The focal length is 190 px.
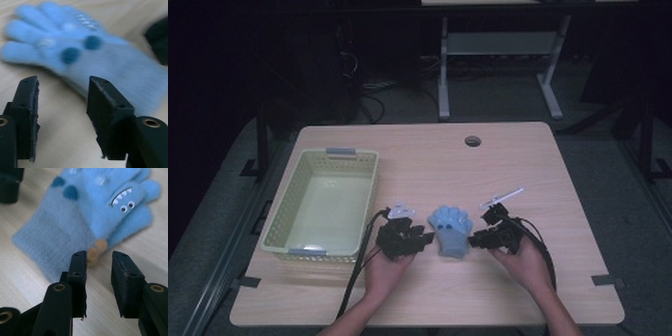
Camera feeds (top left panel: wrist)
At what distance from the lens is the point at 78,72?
13.4cm

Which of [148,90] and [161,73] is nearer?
[148,90]

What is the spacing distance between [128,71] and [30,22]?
0.305ft

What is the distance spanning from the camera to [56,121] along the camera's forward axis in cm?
13.4

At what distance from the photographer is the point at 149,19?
9.81 inches

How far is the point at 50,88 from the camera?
0.145 m

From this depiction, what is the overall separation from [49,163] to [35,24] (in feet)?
0.372

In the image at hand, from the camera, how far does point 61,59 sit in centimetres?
13.6

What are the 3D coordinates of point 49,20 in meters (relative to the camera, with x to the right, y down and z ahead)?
(-0.032, -0.058, 0.168)

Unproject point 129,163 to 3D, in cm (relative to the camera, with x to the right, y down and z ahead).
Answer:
(1.7, 3.1, 7.8)

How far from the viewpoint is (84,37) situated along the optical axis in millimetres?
156

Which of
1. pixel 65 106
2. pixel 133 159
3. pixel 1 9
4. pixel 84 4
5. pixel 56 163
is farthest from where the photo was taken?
pixel 84 4

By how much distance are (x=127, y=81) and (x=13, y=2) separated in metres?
0.134

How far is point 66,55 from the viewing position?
137mm

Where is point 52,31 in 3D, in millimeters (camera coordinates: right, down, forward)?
(-27, -44, 156)

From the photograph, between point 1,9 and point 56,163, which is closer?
point 56,163

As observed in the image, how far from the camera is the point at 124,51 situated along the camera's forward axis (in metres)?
0.154

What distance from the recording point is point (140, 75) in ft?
0.469

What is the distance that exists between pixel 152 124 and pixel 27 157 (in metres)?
0.049

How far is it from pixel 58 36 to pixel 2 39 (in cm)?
4.8

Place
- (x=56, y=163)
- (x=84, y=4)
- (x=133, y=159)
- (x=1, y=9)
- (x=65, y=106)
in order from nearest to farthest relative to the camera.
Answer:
(x=133, y=159)
(x=56, y=163)
(x=65, y=106)
(x=1, y=9)
(x=84, y=4)

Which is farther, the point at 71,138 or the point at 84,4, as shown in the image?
the point at 84,4
